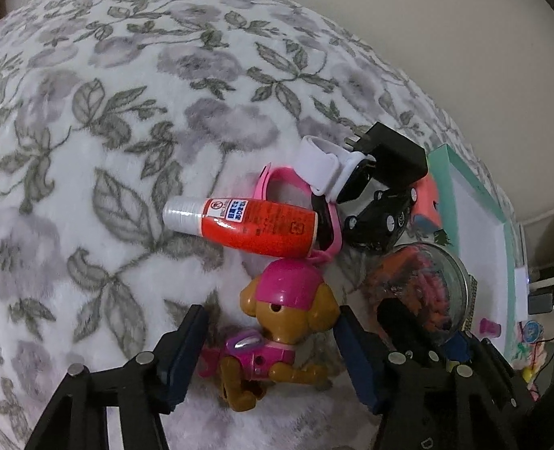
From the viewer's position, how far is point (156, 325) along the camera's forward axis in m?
0.107

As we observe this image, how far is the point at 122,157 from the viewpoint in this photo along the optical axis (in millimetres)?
126

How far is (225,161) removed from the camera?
0.151m

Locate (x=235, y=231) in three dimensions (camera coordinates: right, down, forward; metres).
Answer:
(-0.019, 0.003, 0.111)

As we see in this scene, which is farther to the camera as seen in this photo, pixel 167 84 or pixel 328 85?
pixel 328 85

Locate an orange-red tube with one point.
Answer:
(257,228)

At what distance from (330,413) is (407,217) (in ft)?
0.481

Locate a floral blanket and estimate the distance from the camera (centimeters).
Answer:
(68, 171), 10.9 centimeters

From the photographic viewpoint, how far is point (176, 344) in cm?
7.8

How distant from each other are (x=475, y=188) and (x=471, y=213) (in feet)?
0.131

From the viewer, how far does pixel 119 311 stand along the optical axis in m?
0.101

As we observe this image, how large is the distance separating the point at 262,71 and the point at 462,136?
16.29 inches

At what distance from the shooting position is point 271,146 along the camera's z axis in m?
0.168

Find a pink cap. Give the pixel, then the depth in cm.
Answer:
[291, 284], 10.8 cm

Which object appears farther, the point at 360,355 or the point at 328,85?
the point at 328,85

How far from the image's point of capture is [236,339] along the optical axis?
0.101 m

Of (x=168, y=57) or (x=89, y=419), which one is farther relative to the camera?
(x=168, y=57)

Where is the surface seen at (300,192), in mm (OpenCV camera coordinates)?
(16, -21, 164)

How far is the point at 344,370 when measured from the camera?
0.137 m

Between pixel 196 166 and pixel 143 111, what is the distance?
0.060 meters
